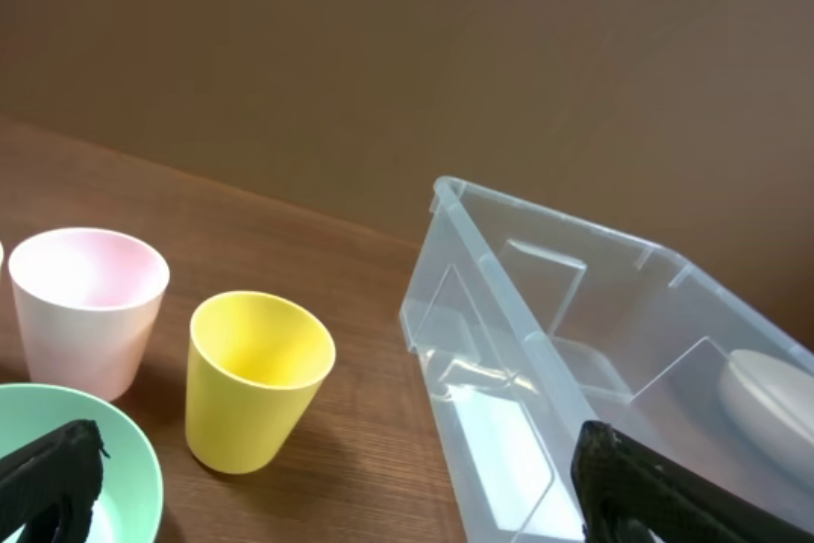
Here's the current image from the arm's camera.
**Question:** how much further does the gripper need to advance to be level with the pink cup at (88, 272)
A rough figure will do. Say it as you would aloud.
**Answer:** Nineteen centimetres

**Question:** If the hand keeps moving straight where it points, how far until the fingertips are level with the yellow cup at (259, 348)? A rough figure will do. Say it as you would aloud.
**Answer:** Eighteen centimetres

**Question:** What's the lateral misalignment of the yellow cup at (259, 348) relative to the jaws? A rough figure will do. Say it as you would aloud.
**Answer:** Left by five centimetres

